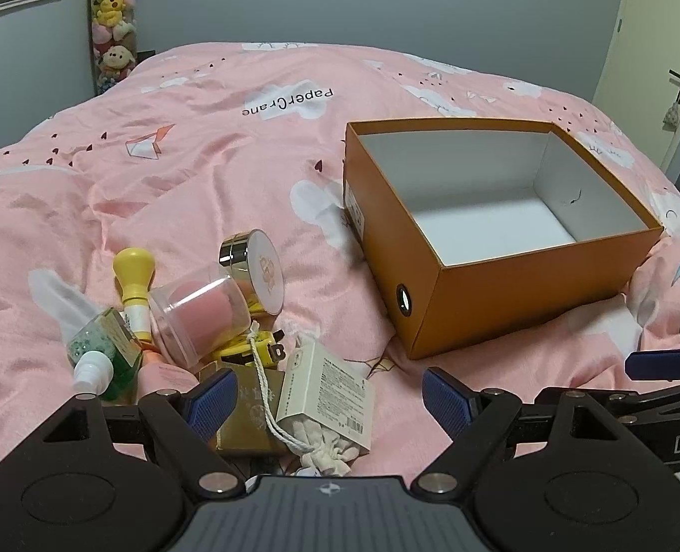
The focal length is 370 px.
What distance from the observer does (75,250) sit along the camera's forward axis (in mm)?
276

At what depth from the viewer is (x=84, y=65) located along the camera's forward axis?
4.703ft

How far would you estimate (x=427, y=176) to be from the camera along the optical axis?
439 millimetres

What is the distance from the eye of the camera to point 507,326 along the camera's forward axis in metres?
0.312

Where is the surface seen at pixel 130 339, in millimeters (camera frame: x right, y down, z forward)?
(-153, 46, 240)

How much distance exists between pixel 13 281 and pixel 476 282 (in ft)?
1.074

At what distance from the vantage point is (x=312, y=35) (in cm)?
178.8

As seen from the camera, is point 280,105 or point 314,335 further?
point 280,105

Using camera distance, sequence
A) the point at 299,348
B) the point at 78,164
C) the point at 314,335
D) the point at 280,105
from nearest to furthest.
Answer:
1. the point at 299,348
2. the point at 314,335
3. the point at 78,164
4. the point at 280,105

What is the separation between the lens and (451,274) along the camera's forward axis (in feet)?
0.770

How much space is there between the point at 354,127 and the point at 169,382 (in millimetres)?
296

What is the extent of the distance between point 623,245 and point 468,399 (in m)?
0.306

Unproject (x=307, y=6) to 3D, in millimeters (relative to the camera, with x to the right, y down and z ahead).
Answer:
(-165, -1491, 1660)

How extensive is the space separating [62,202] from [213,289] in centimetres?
19.3

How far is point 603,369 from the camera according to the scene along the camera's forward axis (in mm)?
270

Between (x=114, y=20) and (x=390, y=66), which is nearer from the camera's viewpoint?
(x=390, y=66)

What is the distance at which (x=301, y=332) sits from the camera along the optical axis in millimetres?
273

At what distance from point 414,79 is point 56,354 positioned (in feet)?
3.230

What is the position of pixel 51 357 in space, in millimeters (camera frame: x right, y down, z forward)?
(-172, 48, 170)

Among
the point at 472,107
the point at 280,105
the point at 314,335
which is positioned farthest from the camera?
the point at 472,107

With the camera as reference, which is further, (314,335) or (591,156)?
(591,156)

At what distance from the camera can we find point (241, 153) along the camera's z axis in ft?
1.428

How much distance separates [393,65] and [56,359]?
3.777 feet
